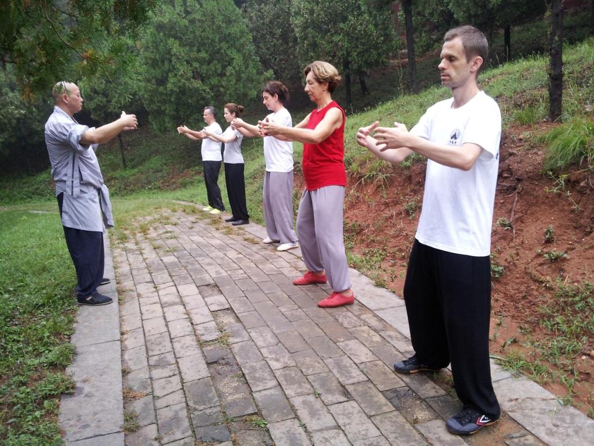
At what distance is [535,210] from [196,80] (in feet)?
68.7

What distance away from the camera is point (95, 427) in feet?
9.36

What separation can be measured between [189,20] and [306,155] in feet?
73.1

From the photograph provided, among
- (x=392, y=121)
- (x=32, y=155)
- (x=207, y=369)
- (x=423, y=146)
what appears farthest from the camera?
(x=32, y=155)

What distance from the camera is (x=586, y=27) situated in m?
19.5

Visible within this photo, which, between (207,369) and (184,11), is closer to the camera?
(207,369)

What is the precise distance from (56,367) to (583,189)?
4780mm

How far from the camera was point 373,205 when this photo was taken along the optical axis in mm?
7219

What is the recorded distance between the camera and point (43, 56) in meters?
2.87

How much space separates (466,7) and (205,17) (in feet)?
40.0

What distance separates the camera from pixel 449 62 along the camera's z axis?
8.72 ft

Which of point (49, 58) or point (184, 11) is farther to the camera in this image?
point (184, 11)

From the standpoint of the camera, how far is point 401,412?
9.61 feet

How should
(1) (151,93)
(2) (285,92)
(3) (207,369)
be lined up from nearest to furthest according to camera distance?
(3) (207,369) → (2) (285,92) → (1) (151,93)

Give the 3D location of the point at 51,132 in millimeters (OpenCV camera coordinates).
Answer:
(-2152, -797, 4441)

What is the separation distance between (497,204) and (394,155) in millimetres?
2843

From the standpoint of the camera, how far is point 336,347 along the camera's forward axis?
3.73m

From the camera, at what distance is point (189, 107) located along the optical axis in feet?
79.4

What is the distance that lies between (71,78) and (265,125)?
4.93ft

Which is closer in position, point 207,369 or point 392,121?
point 207,369

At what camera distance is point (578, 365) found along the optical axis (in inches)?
134

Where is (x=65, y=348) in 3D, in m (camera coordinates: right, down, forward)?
(-1.72, 0.93, 3.76)

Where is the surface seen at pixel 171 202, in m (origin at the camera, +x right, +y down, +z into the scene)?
(-3.32, -0.54, 13.38)
